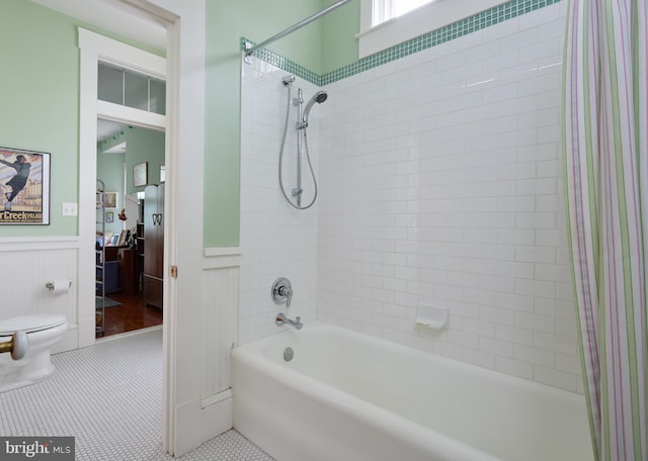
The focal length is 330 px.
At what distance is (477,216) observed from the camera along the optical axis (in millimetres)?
1634

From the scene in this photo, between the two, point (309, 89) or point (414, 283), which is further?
point (309, 89)

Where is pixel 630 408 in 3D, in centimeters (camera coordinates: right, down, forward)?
(77, 45, 83)

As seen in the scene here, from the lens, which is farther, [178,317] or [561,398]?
[178,317]

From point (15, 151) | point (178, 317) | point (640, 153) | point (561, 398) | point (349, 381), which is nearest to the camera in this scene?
point (640, 153)

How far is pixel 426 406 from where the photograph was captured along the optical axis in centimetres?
170

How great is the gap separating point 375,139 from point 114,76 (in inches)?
109

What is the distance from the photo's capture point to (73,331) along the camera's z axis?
288 cm

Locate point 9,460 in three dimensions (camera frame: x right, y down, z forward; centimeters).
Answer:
(-143, 105, 151)

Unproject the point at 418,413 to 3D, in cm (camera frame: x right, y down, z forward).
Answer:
(49, 96, 173)

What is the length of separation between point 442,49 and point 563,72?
87cm

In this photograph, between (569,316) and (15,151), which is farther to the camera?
(15,151)

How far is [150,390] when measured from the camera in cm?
222

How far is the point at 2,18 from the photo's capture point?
254 cm

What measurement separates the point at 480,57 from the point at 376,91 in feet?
1.99

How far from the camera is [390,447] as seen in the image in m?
1.13

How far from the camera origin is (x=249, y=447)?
66.2 inches

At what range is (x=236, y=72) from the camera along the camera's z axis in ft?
6.06

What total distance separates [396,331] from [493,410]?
0.60 meters

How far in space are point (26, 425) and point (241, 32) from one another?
8.12ft

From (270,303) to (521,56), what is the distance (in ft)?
6.03

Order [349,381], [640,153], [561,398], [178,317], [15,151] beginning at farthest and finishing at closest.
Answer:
1. [15,151]
2. [349,381]
3. [178,317]
4. [561,398]
5. [640,153]

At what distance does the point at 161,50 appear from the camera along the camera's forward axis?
343cm
